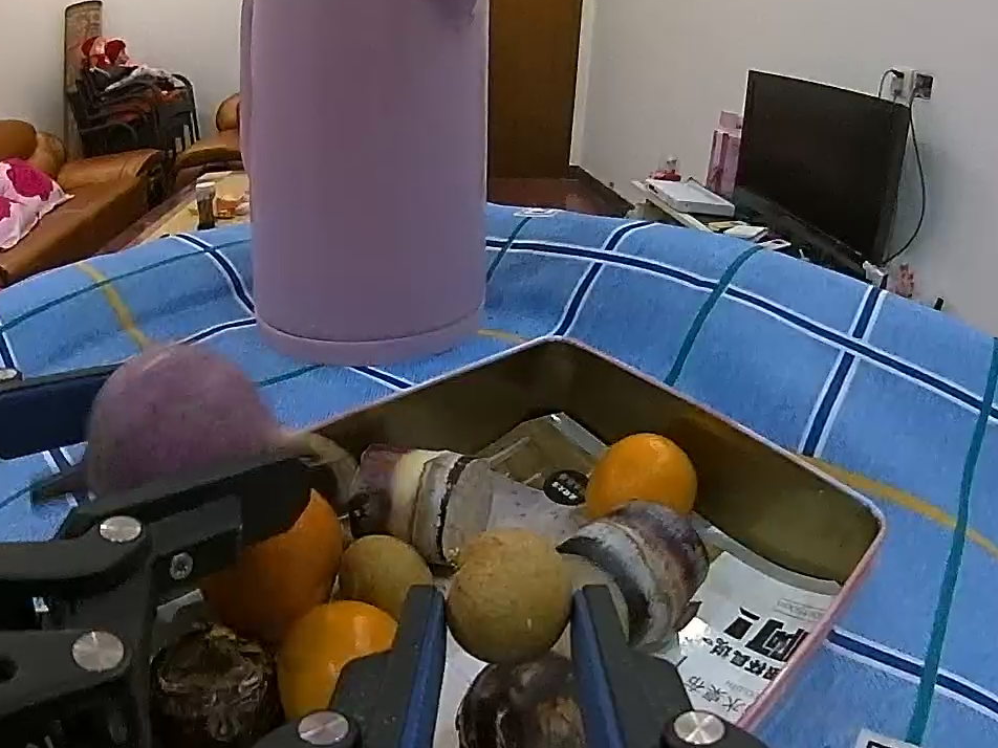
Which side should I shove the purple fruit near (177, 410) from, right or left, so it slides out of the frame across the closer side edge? right
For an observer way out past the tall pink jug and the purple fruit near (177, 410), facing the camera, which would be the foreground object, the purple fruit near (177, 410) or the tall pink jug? the tall pink jug
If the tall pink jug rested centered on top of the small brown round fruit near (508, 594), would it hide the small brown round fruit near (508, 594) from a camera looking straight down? yes
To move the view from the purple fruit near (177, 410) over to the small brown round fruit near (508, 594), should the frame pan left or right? right
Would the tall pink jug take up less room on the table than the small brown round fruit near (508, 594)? no
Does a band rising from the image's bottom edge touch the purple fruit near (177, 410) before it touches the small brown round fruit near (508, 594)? no
